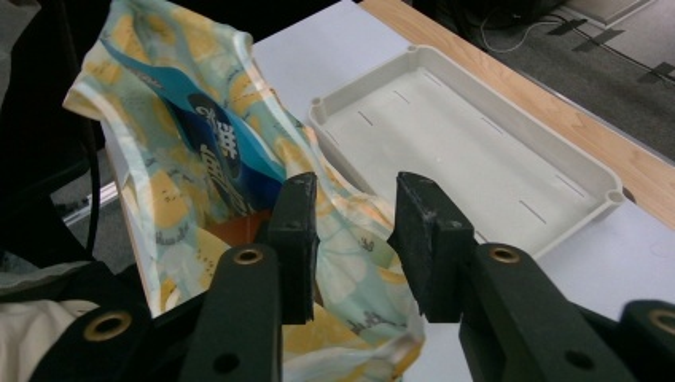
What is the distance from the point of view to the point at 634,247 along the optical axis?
1.108 feet

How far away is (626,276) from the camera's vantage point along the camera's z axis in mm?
325

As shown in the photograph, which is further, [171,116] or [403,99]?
[403,99]

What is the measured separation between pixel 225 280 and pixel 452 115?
0.453 meters

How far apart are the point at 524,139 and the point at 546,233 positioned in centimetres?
12.3

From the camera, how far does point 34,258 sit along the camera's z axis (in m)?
0.534

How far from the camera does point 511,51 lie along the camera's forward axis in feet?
4.982

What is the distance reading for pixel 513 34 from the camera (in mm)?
1583

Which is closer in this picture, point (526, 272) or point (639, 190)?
point (526, 272)

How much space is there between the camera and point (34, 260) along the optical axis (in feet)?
1.754

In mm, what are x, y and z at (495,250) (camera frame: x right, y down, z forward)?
(33, 13, 72)

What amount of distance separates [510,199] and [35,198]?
23.89 inches

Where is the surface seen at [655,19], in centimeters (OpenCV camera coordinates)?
(134.9, -72.4, 146.4)

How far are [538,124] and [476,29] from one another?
4.909 ft

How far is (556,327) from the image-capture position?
0.053 metres

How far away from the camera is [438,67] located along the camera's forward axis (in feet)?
1.618

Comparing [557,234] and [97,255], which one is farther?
[97,255]
